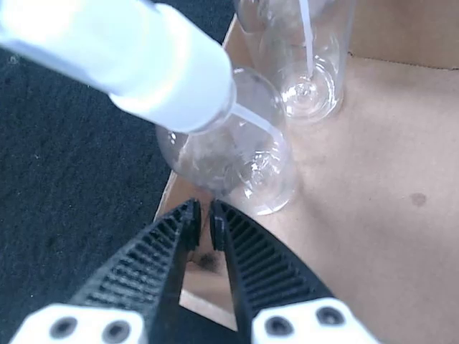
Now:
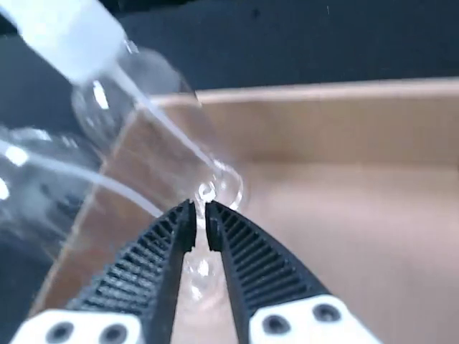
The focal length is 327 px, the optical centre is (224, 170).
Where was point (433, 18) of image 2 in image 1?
out of view
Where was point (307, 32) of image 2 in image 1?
out of view
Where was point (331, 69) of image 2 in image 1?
out of view
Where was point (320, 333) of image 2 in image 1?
on the gripper
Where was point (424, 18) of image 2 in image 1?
out of view
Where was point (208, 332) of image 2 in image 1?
[289, 207]
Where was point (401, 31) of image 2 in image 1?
out of view
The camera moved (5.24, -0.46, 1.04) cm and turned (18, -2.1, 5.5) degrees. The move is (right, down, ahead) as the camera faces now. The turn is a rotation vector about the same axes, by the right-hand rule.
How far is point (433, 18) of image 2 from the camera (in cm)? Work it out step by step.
Same point in image 1: out of view, so can't triangulate
Depth: about 19.5 cm
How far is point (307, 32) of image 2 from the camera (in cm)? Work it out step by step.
Same point in image 1: out of view, so can't triangulate
Depth: about 22.7 cm
